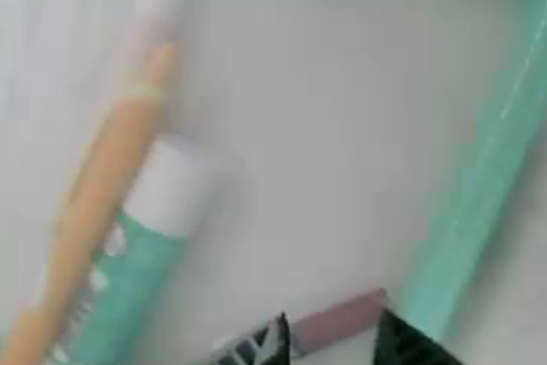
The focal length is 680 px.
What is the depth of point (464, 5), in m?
0.18
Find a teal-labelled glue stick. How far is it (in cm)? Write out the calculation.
Pixel: (131, 267)
Edge pixels: (91, 262), (159, 297)
Size in the image = √((159 - 91)² + (297 - 262)²) = 76 px
Actual size ≈ 2.2 cm
Distance from the camera = focal length × actual size / size in the image = 680 × 2.2 / 76 = 19.7 cm
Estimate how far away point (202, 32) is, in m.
0.19
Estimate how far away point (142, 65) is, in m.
0.19
